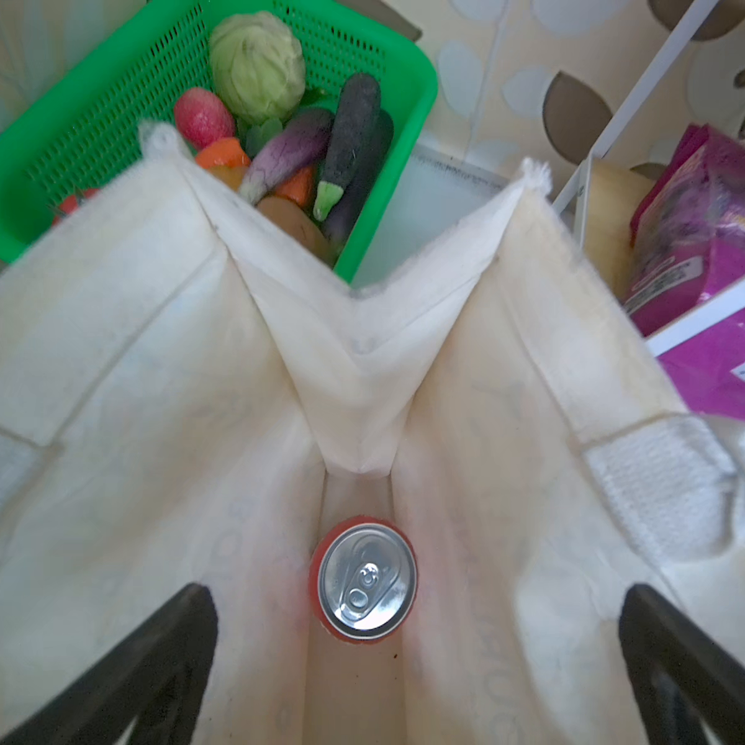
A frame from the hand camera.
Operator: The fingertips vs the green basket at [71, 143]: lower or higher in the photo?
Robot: lower
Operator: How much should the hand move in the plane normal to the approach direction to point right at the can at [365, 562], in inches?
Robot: 1.1 in to the left; 4.2 in down
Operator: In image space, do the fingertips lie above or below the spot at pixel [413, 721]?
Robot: above
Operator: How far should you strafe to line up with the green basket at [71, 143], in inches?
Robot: 10.8 in to the left
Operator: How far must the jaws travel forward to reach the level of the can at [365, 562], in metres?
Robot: 0.103 m
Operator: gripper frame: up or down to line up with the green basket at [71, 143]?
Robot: up
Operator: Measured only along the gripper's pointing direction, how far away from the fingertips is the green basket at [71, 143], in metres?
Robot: 0.314 m
